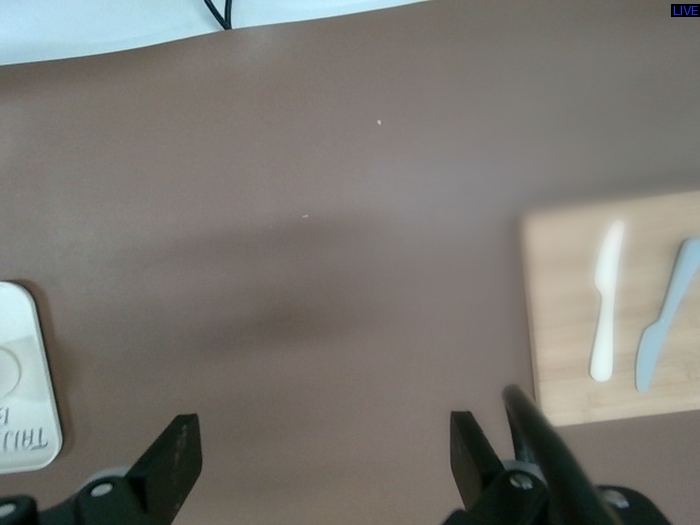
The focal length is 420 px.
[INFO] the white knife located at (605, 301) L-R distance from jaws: 28.2 centimetres right
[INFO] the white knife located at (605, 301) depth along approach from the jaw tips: 28.1 centimetres
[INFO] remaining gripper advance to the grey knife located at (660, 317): 27.8 centimetres
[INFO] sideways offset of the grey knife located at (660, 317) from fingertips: 34.2 centimetres right
